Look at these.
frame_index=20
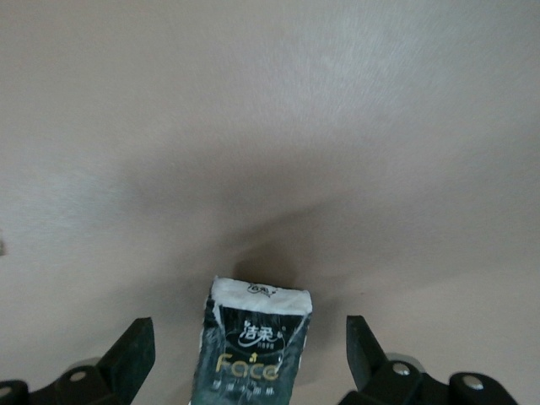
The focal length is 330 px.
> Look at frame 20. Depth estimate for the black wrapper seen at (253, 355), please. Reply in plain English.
Approximately 0.167 m.
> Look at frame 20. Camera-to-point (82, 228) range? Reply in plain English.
Roughly 0.186 m.
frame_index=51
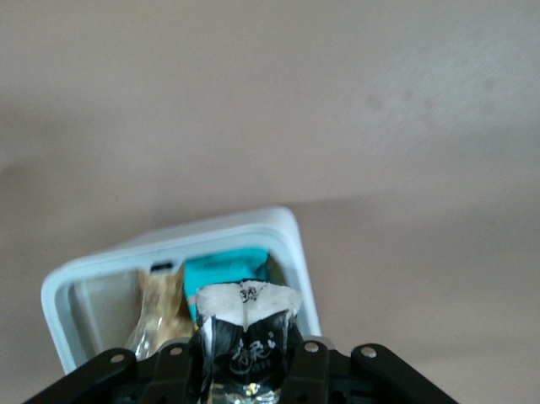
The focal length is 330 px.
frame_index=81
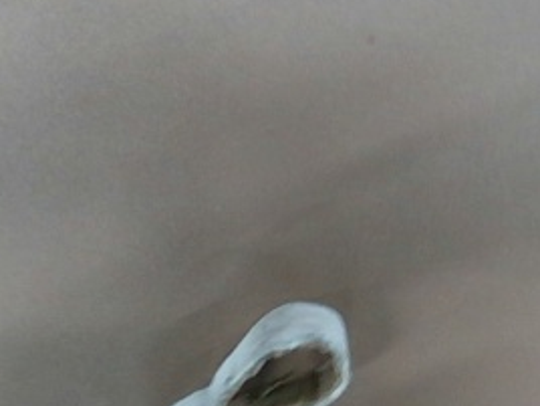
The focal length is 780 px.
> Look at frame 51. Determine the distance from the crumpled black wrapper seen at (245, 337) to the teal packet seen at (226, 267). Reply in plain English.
Looks like 0.075 m.
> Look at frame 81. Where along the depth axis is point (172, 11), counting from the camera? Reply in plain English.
0.189 m or so.
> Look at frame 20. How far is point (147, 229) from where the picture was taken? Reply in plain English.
Approximately 0.184 m.
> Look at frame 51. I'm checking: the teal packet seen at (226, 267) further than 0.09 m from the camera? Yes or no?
Yes.
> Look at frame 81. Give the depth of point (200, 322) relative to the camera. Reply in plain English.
0.213 m from the camera.
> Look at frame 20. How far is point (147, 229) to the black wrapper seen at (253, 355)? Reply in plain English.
I get 0.089 m.
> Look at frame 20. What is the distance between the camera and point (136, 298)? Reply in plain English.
The camera is 0.194 m from point (136, 298).
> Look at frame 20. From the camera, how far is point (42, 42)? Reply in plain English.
I'd say 0.163 m.
